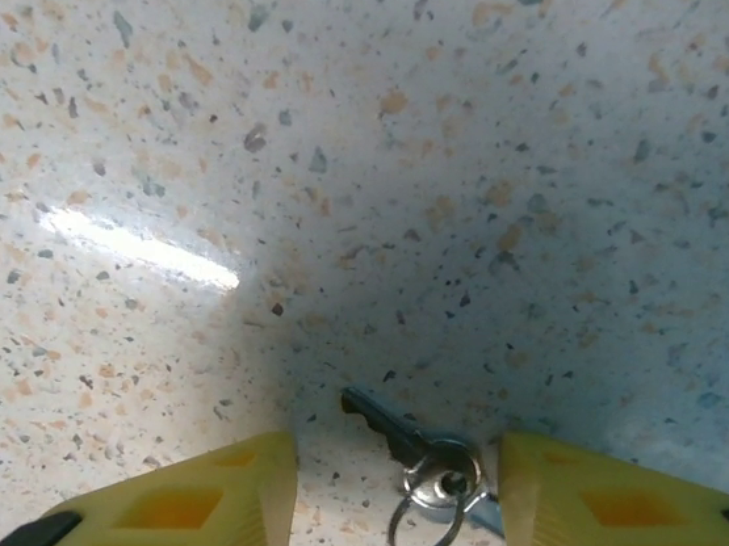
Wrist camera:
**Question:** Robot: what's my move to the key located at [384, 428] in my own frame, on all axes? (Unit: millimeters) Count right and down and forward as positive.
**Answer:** (-2, -6, 0)

